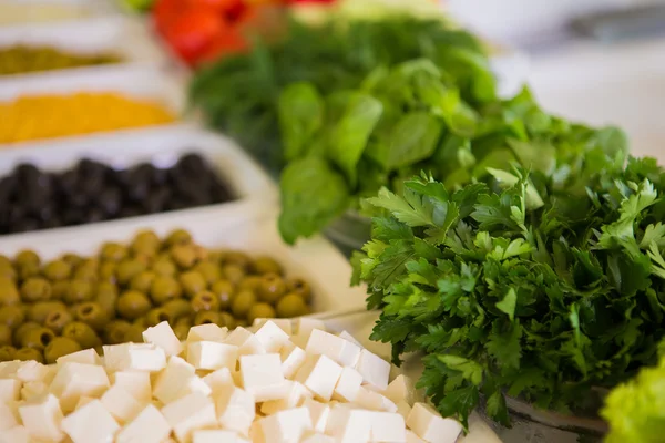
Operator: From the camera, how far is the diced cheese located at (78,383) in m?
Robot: 0.377 meters
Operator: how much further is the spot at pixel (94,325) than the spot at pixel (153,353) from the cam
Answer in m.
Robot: 0.083 meters
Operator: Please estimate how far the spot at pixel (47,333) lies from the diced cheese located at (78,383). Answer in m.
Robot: 0.083 meters
